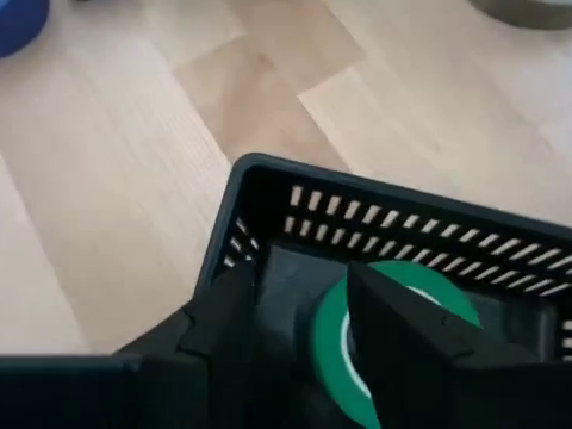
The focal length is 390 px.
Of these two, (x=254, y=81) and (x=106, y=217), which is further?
(x=254, y=81)

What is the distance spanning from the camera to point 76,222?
171mm

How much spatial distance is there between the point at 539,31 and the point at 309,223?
0.597 ft

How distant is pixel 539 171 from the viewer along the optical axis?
0.632 feet

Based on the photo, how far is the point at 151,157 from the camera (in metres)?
0.183

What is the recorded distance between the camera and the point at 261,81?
0.200 m

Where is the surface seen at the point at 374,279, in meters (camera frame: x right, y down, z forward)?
(0.021, 0.015, 0.093)

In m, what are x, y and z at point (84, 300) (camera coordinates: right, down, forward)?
(-0.086, 0.037, 0.161)

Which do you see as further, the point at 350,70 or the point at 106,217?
the point at 350,70

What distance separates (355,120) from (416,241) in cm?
7.9

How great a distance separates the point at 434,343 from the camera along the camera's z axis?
64 millimetres

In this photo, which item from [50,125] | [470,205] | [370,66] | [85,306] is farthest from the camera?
[370,66]

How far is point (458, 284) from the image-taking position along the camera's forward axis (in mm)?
170

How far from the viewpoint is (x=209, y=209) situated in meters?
0.177

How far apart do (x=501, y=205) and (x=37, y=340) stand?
215mm

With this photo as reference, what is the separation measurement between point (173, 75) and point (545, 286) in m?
0.195

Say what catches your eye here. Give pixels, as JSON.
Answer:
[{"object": "small black mesh basket", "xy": [461, 232]}, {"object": "green ring-shaped roll", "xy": [331, 337]}]

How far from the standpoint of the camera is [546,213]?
0.186 metres
